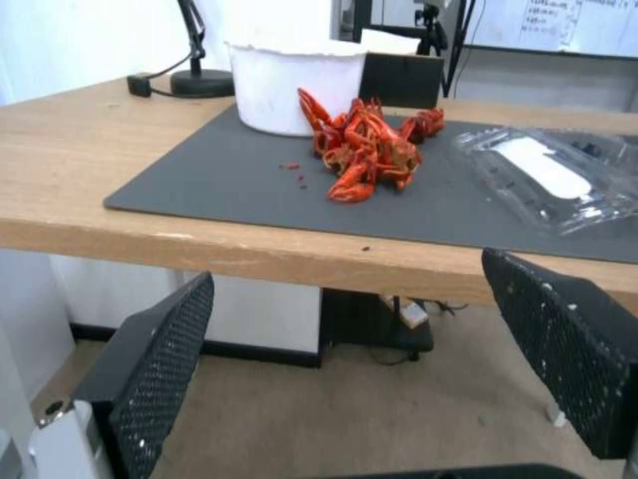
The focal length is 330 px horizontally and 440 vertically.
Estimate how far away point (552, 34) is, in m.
2.400
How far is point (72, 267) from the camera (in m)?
1.107
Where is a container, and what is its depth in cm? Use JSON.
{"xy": [269, 68], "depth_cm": 42.4}
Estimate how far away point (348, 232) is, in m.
0.270
